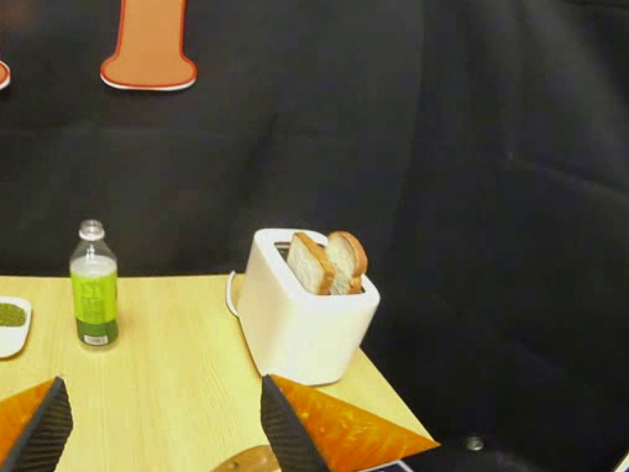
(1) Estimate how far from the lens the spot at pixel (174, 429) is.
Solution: roughly 386 mm
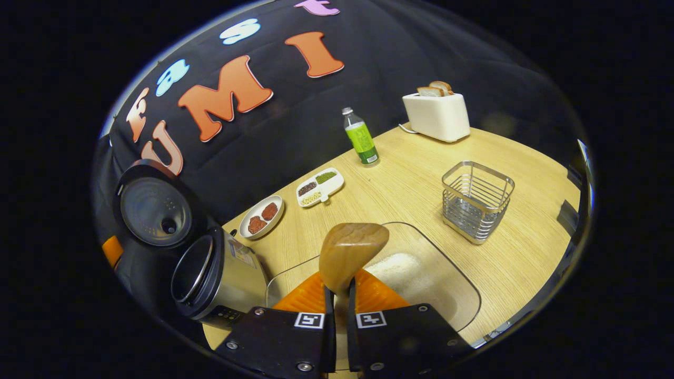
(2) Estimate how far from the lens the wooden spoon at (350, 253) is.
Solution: roughly 85 mm
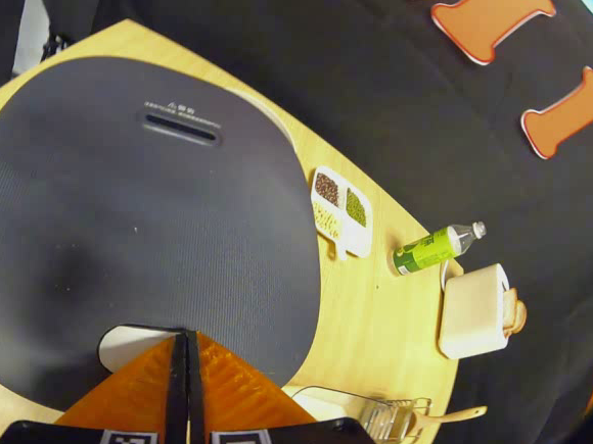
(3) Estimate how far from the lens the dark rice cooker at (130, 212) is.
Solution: roughly 122 mm
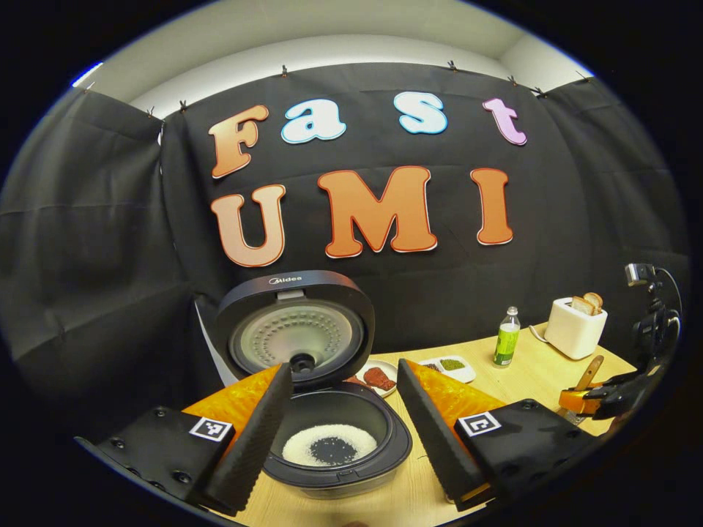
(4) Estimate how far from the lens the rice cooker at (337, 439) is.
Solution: roughly 312 mm
